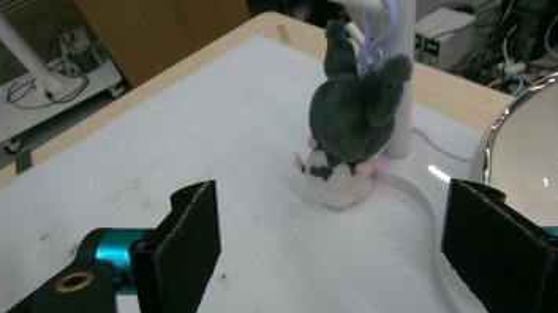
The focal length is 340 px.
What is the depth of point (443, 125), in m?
0.310
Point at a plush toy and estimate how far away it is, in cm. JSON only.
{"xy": [354, 98], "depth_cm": 21.5}
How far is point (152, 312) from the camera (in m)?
0.069
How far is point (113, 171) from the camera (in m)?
0.380
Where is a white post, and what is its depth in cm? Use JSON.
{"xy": [13, 38], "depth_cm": 165.4}
